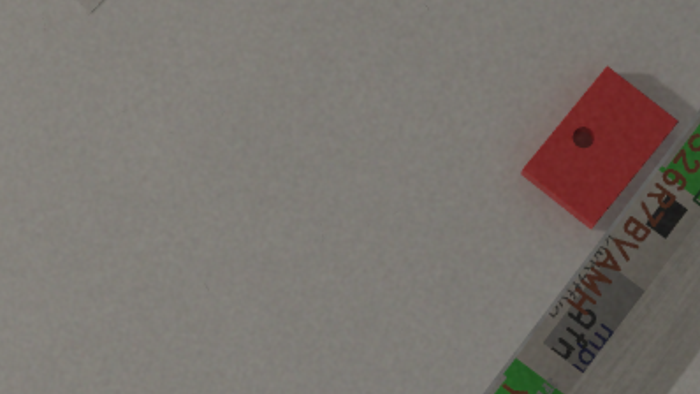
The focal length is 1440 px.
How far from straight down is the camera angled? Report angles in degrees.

11

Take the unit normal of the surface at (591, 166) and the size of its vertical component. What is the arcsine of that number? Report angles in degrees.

90

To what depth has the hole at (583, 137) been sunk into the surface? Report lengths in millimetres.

10

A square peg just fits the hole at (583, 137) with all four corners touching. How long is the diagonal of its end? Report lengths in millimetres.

10

